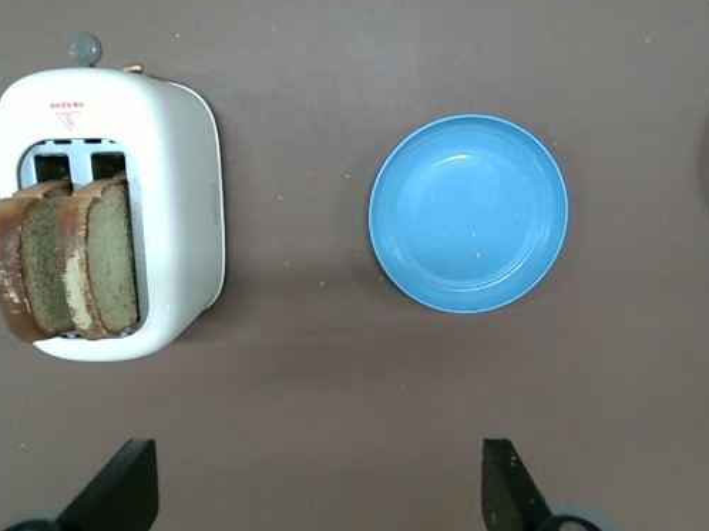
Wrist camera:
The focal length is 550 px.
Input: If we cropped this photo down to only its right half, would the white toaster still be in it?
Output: No
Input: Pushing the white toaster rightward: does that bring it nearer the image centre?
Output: Yes
